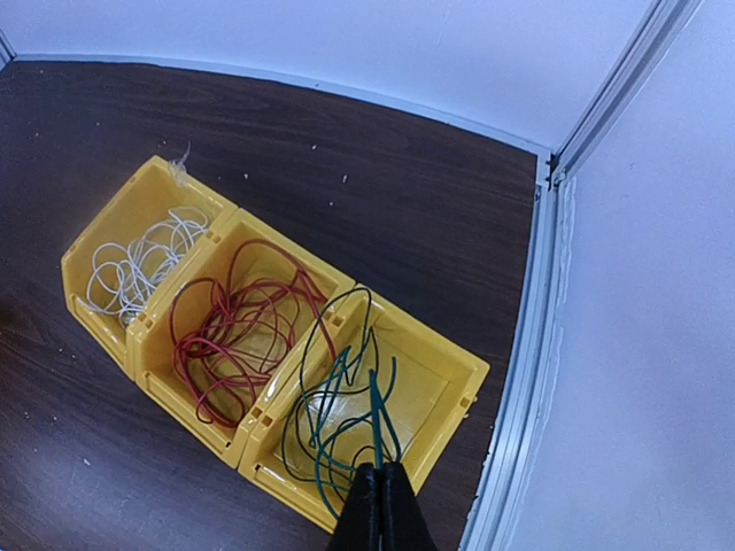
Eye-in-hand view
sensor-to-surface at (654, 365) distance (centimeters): 22.7
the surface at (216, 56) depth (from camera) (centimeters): 49.8
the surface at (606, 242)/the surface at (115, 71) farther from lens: surface at (115, 71)
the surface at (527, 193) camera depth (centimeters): 43.5
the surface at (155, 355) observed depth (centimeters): 28.4
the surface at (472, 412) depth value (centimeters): 33.9
